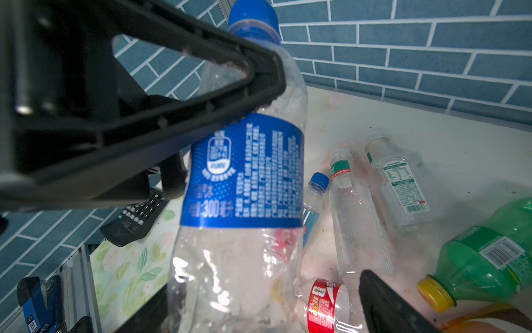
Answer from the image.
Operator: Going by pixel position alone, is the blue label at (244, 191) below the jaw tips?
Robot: No.
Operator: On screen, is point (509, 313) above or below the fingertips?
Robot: Below.
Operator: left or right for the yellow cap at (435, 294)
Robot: Right.
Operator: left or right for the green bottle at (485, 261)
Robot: Right.
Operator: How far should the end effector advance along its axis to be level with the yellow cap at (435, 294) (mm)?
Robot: About 62 mm.
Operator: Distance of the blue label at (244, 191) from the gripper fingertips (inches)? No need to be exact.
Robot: About 2 in.
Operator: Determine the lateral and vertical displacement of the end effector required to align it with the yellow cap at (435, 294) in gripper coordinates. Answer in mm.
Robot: Right: 180 mm, then down: 111 mm.
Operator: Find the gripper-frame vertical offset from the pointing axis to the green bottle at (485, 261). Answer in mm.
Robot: Down: 71 mm.
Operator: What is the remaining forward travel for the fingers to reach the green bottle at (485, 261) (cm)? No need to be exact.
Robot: About 7 cm.
